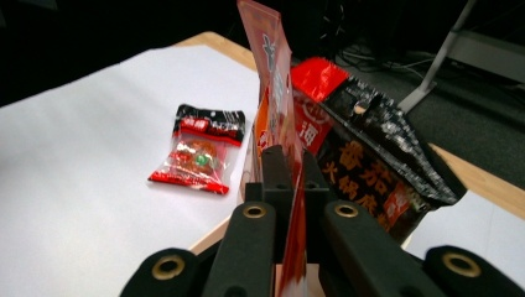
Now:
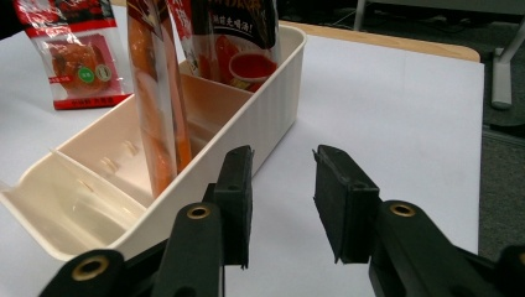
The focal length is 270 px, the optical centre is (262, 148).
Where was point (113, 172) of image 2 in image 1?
hidden
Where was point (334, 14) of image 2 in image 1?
[406, 55]
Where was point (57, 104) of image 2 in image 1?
[156, 175]
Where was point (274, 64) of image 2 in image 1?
hidden
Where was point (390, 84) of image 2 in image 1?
[472, 248]
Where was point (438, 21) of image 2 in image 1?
[520, 90]
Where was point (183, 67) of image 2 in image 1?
hidden
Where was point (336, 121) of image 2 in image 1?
hidden
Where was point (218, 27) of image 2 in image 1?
hidden
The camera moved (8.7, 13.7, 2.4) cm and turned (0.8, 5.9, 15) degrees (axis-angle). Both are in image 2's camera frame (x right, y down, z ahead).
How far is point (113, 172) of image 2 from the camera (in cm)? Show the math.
Match in image 1: hidden, so can't triangulate
Estimated depth ≈ 25.7 cm
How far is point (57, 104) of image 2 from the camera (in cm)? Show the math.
Match in image 1: (156, 175)
Lens distortion: small
Corrected for the turn = (156, 175) rotated by (-0.8, -5.9, -15) degrees = (134, 212)
Shift in y = 212 − 104 = 108 px
Pixels from centre = 212 − 148 = 64 px
Depth = (focal length × move down − pixels from centre × move ahead) ÷ shift = (270 × 13.7 − 64 × 2.4) ÷ 108 = (3699 − 153.6) ÷ 108 = 3545.4 ÷ 108 = 32.8 cm
